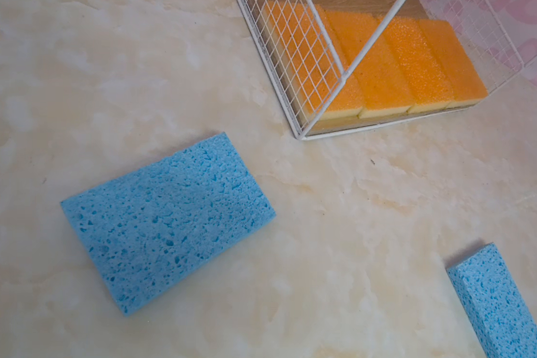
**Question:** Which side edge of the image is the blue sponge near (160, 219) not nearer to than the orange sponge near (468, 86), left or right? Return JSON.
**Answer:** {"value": "right"}

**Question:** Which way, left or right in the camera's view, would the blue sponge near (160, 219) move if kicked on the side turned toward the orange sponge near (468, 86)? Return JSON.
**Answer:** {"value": "left"}

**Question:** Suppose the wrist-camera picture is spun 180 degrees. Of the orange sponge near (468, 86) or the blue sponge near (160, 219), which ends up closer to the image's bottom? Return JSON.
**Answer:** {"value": "the orange sponge"}

